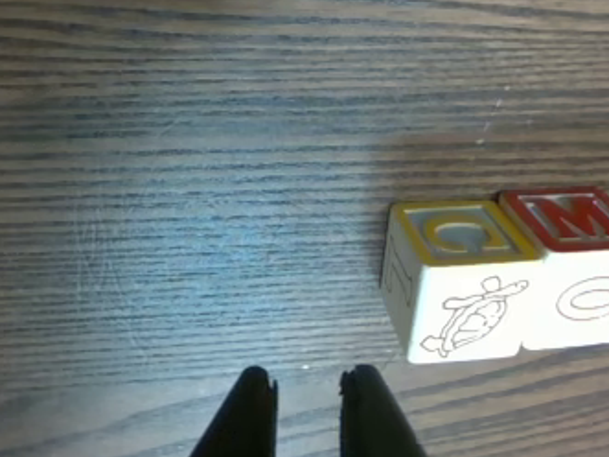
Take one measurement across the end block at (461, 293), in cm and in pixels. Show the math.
True size ≈ 4.0 cm
Opposite edges: (461, 201), (461, 358)
Apparent size = 358 - 201 = 157 px
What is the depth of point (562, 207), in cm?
15.7
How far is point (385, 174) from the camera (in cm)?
15.7
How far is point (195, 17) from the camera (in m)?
0.131
